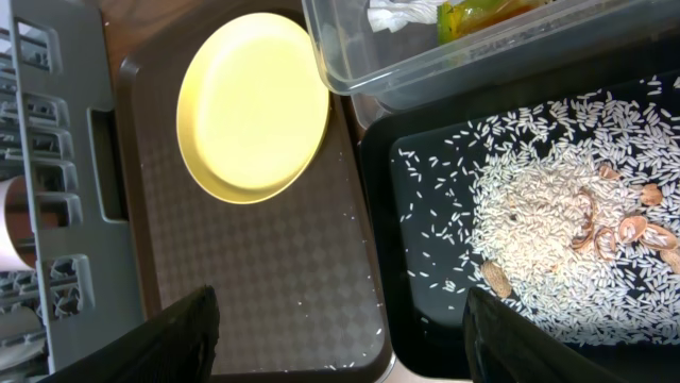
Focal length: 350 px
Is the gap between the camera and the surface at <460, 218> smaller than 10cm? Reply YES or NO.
NO.
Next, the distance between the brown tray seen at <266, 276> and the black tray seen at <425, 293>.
15.6cm.
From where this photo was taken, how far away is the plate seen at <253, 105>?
35.2cm.
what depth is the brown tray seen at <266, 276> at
34.3cm.
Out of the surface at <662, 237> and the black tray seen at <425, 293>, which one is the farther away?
The black tray seen at <425, 293>.
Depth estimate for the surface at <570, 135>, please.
23.4cm.
